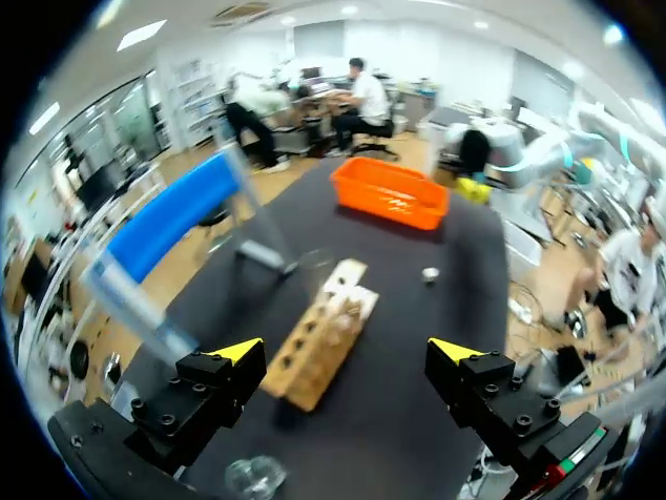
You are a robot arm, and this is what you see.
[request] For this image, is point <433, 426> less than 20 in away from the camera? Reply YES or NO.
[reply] YES
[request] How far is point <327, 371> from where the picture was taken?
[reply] 12.4 in
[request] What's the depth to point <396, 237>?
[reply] 20.7 in
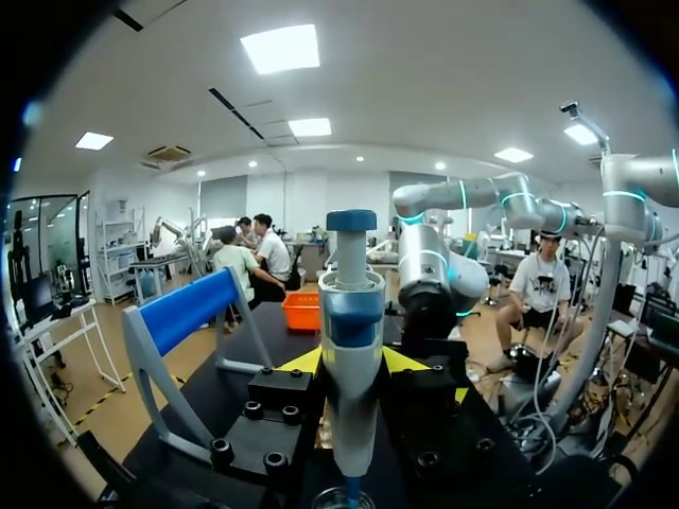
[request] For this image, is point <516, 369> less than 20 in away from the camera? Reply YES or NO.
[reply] NO
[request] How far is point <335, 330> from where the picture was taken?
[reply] 3.2 in
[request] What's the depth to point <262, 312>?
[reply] 34.2 in
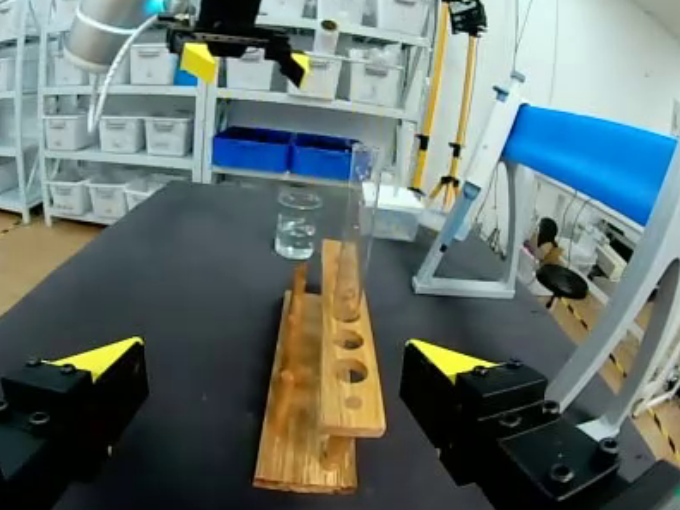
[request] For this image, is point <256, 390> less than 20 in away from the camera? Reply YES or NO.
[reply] YES
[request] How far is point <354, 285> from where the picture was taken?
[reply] 9.9 in
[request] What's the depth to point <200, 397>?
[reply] 10.5 in
